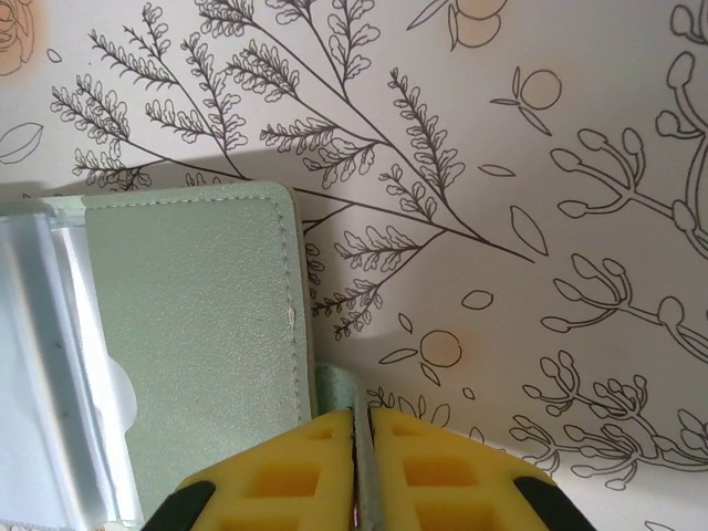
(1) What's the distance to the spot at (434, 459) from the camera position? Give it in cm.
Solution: 7.0 cm, roughly.
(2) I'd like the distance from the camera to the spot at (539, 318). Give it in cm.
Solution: It's about 8.7 cm away.
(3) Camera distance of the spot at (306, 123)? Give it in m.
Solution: It's roughly 0.092 m from the lens.
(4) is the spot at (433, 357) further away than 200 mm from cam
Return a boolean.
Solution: False
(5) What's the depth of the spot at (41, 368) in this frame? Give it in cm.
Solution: Close to 12.3 cm.
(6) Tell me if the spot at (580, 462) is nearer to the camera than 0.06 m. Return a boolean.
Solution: False
